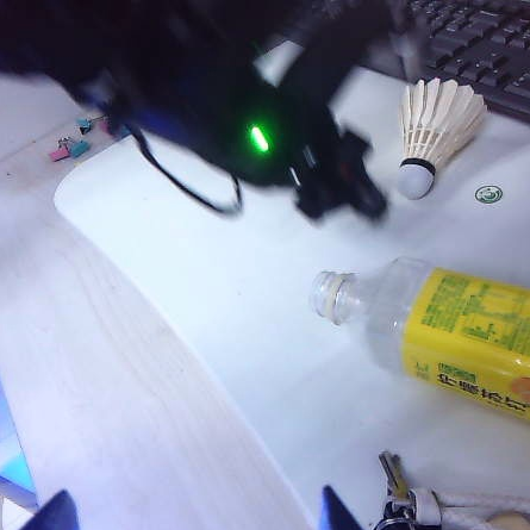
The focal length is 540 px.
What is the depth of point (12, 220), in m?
0.65
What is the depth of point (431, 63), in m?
0.48
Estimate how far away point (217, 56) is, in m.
0.24
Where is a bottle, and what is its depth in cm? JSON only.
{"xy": [519, 350], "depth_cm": 25.3}
